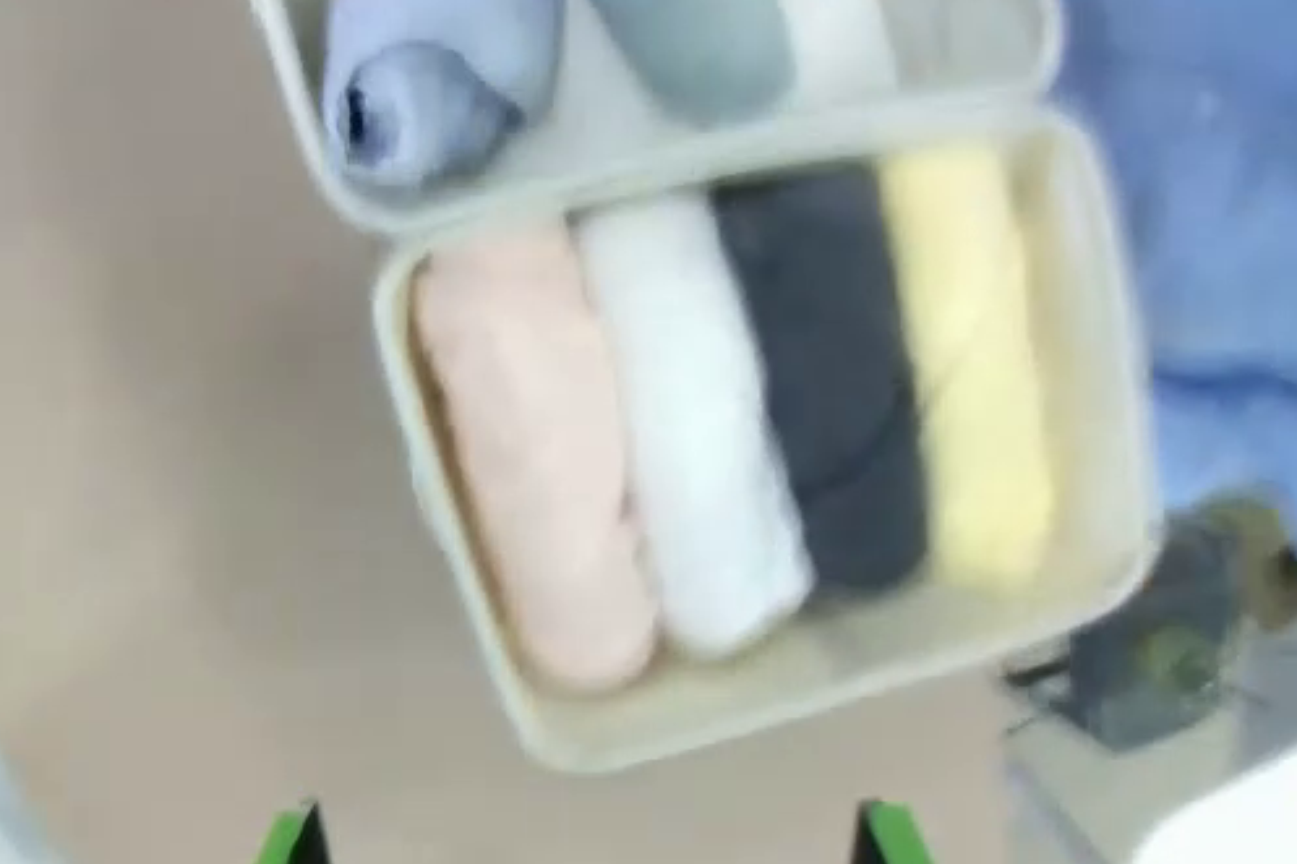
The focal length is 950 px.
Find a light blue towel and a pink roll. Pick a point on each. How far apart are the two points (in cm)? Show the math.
Light blue towel: at (444, 35), depth ~ 26.3 cm
Pink roll: at (512, 340), depth ~ 35.4 cm
Gap in the image plane ~ 8.2 cm
Depth gap = 35.4 - 26.3 = 9.1 cm
Total distance = sqrt(gap in the image plane**2 + depth gap**2) = sqrt(8.2**2 + 9.1**2) = 12.2 cm
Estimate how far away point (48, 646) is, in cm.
48.2
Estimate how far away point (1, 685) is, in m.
0.488
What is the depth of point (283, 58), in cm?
27.2
